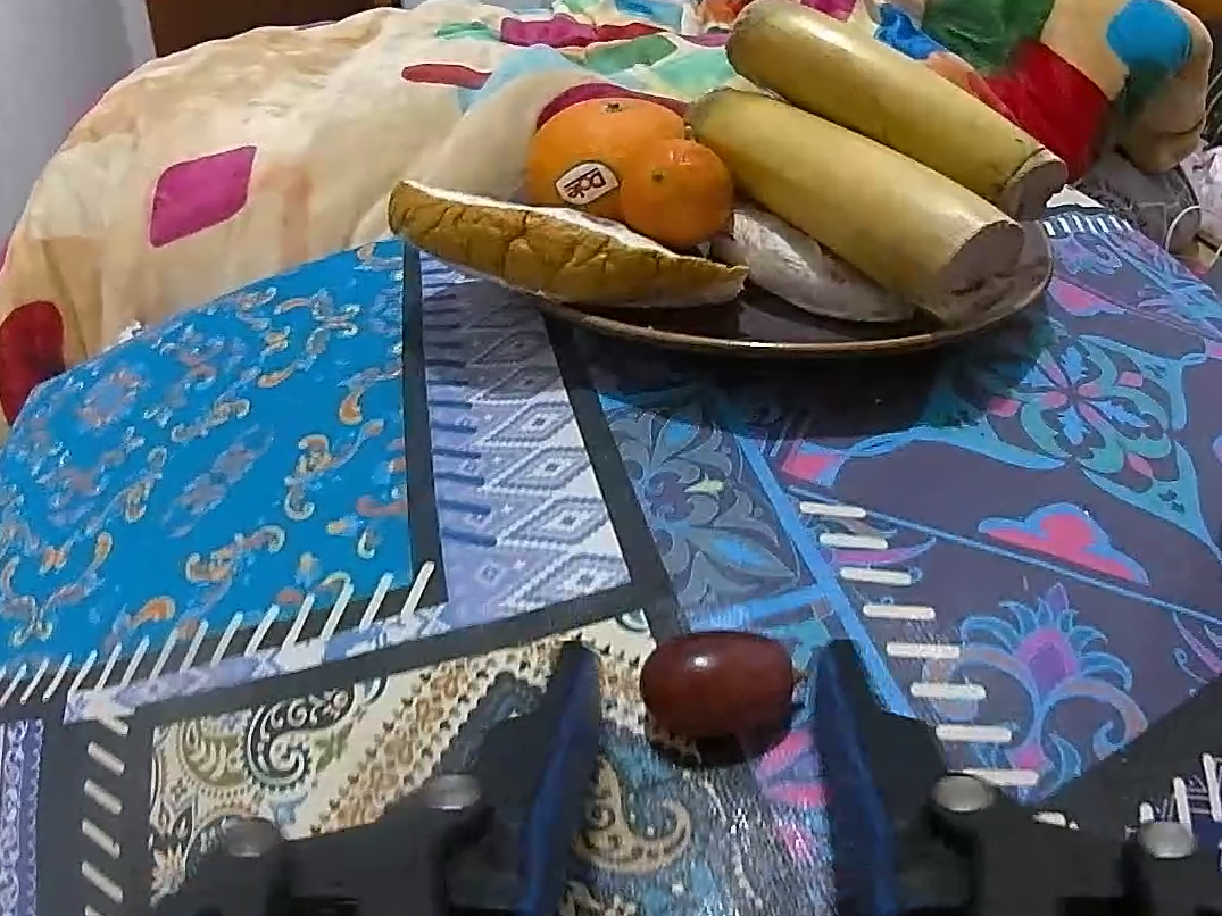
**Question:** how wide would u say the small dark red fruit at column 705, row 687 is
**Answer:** 1.8 cm.

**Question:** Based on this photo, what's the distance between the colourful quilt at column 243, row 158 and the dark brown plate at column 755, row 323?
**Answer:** 44.9 cm.

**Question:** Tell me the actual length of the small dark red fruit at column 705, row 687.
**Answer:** 2.6 cm.

